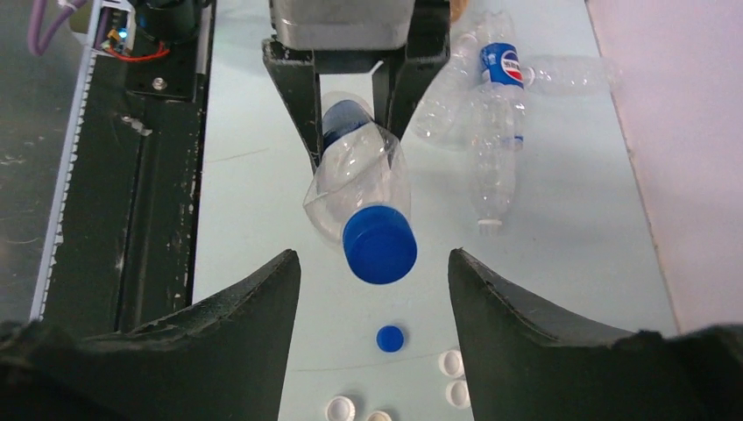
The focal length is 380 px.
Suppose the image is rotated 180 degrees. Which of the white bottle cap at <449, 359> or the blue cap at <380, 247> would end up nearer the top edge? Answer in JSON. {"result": "the white bottle cap"}
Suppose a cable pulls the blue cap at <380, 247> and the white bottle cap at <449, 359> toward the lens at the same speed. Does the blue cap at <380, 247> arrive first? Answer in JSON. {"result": "yes"}
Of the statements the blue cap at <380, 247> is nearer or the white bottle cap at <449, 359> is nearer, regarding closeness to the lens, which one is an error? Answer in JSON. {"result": "the white bottle cap is nearer"}
